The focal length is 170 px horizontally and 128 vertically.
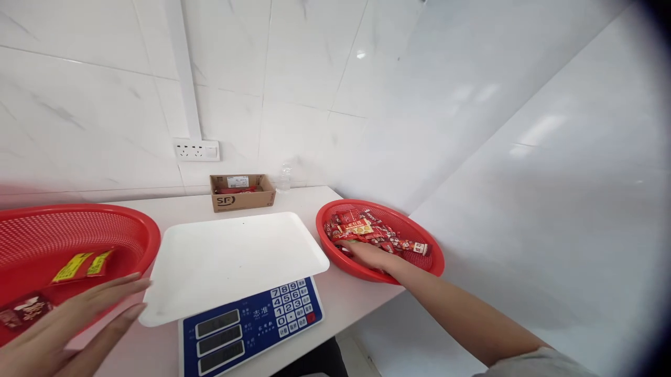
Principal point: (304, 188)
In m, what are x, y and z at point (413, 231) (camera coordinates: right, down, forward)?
(0.347, 0.179, 0.525)

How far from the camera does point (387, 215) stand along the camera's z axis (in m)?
0.58

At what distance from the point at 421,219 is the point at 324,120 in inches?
22.28

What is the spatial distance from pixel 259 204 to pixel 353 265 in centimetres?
39.9

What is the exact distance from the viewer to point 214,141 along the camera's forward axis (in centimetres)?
50.9

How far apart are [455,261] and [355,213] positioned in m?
0.30

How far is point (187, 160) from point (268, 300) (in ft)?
1.77

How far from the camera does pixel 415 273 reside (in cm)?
30.6

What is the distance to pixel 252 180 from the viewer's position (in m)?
0.68

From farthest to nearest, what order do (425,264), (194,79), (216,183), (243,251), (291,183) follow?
(291,183) → (216,183) → (425,264) → (194,79) → (243,251)

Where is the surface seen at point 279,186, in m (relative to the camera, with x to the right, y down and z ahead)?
(-0.113, -0.018, 0.752)

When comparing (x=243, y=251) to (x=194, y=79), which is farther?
(x=194, y=79)

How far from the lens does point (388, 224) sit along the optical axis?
58.3cm

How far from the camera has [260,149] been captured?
612 millimetres

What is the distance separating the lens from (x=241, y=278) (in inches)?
11.65

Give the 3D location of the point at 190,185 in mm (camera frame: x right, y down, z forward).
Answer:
(-409, -18, 594)

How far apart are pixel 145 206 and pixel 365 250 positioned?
3.852 feet

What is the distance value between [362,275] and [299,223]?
0.21 metres

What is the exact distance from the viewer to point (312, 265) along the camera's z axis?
0.34 m

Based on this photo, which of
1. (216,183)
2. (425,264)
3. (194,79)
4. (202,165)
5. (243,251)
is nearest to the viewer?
(243,251)

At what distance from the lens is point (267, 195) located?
59.2 centimetres

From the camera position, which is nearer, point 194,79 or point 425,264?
point 194,79

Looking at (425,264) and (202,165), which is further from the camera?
(202,165)
